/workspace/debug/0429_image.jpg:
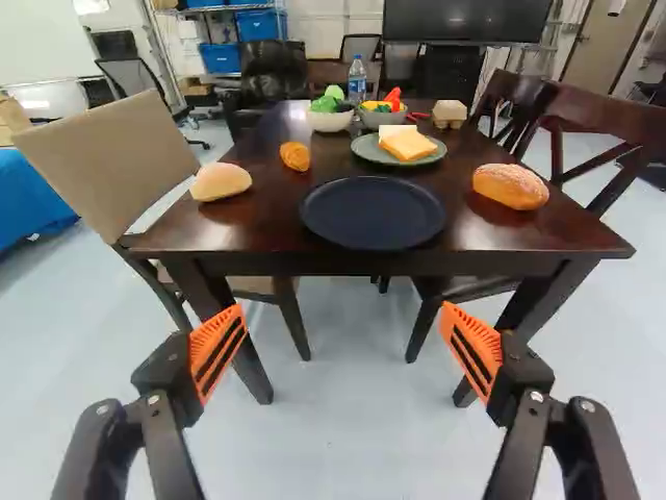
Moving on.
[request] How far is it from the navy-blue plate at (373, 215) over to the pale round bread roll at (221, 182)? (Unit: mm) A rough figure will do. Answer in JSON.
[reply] {"value_mm": 290}
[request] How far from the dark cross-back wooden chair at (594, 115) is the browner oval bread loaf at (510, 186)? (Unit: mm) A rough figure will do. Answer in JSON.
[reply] {"value_mm": 486}
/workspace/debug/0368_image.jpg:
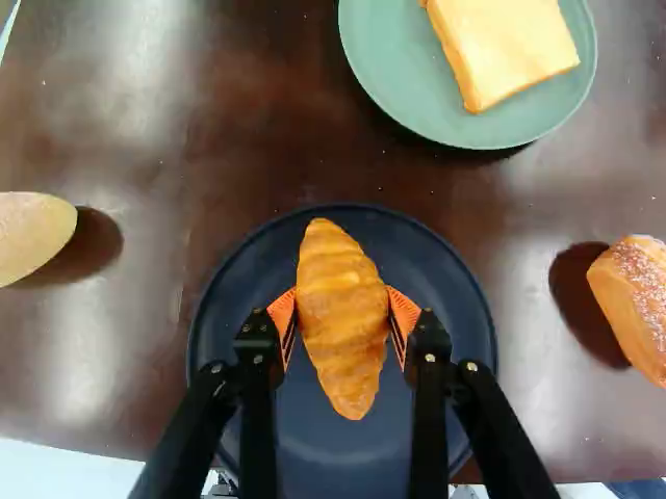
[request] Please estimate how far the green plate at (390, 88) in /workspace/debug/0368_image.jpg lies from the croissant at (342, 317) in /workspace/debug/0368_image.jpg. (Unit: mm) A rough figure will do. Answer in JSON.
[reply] {"value_mm": 218}
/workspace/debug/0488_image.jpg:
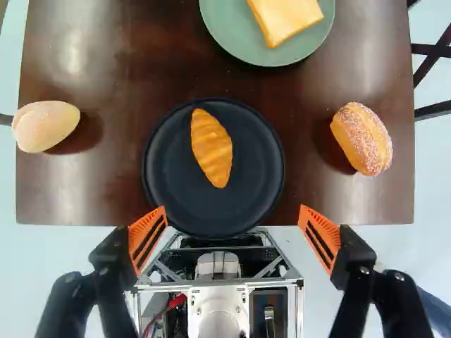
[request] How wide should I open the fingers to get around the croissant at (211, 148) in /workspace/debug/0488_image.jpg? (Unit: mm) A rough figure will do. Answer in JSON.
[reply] {"value_mm": 68}
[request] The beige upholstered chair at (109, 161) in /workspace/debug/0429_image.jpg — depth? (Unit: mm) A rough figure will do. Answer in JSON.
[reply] {"value_mm": 642}
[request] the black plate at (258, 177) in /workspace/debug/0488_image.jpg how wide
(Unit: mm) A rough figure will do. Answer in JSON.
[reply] {"value_mm": 256}
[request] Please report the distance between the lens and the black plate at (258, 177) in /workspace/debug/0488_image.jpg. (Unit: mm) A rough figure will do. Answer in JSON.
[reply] {"value_mm": 322}
